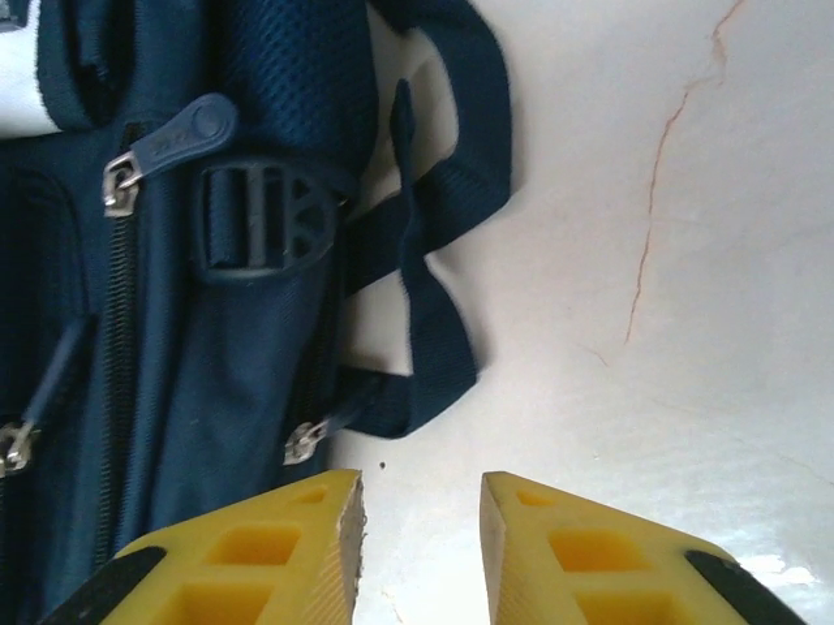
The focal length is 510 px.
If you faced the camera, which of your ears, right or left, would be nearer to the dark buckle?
right
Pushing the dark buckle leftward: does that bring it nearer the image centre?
no
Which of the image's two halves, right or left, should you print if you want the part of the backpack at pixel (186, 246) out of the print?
right
